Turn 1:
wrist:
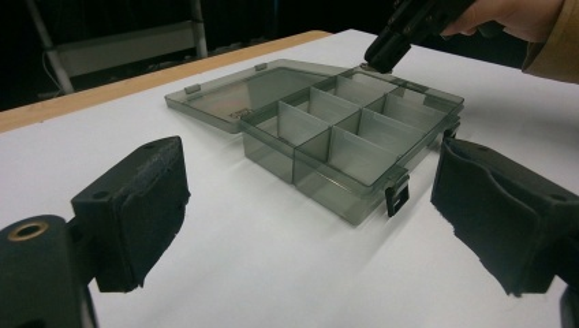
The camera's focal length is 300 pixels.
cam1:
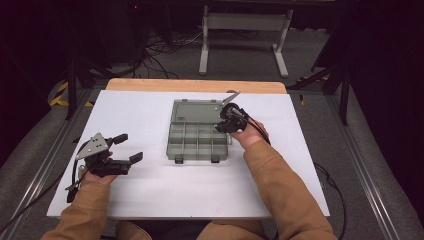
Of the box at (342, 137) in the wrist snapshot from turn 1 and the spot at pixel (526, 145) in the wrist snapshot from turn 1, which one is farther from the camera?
spot at pixel (526, 145) in the wrist snapshot from turn 1
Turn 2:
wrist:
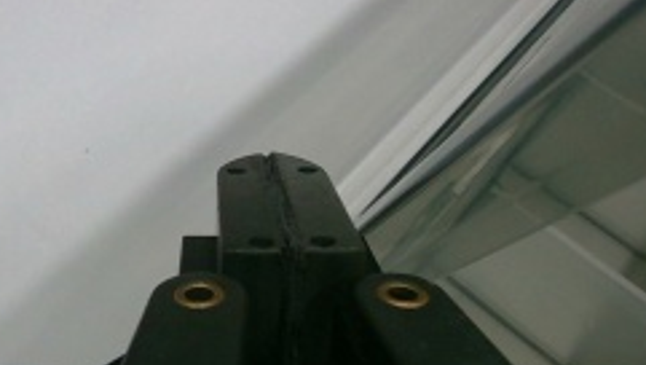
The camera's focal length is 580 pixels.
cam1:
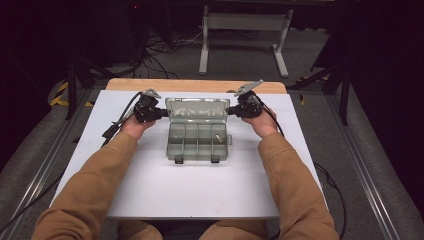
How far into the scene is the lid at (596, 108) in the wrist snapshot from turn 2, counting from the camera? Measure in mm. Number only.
172
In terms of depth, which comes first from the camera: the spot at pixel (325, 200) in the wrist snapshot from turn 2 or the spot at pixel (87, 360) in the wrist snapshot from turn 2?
spot at pixel (325, 200) in the wrist snapshot from turn 2
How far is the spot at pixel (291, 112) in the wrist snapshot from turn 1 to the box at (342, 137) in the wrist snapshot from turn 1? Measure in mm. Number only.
58
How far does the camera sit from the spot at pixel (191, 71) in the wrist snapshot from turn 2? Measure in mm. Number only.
195
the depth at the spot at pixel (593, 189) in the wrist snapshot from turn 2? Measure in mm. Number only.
187
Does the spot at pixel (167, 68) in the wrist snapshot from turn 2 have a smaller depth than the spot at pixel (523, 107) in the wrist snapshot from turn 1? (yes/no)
Yes.
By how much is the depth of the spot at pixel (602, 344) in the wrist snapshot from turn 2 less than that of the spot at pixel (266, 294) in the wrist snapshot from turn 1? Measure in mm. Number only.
23
